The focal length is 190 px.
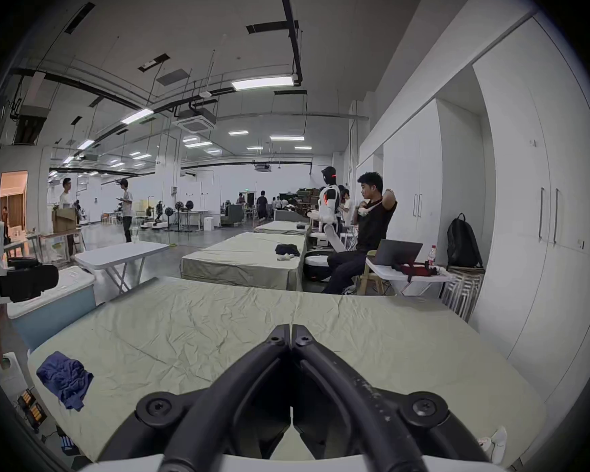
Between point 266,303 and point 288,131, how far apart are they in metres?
7.894

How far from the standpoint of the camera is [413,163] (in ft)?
6.565

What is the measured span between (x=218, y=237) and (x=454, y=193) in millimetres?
5623

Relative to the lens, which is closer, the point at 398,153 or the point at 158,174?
the point at 398,153

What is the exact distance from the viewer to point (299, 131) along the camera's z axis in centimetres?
723.9

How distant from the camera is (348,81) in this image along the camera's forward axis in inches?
185.35

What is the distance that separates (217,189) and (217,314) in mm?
6993

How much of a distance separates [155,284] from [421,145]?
2.841 metres

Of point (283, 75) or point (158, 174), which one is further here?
point (158, 174)

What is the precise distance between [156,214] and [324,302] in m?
7.894

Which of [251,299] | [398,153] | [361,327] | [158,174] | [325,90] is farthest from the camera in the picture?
[158,174]

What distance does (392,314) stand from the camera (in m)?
0.875

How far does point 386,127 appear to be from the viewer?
290.7 cm

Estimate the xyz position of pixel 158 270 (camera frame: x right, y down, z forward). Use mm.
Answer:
(-2229, 543, 2583)

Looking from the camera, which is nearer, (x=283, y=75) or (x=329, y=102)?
(x=283, y=75)

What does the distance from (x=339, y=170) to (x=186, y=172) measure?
686.3 cm

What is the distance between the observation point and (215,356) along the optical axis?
549 mm

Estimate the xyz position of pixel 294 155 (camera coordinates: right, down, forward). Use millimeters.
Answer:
(-14, -3485, 7840)

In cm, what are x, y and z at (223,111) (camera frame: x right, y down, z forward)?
(-266.8, -472.0, 595.4)

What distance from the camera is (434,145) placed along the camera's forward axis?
1492mm

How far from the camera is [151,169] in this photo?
22.943ft

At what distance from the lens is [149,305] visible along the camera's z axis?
0.767 meters

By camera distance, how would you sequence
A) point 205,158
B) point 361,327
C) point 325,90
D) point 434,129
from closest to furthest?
point 361,327 < point 434,129 < point 325,90 < point 205,158
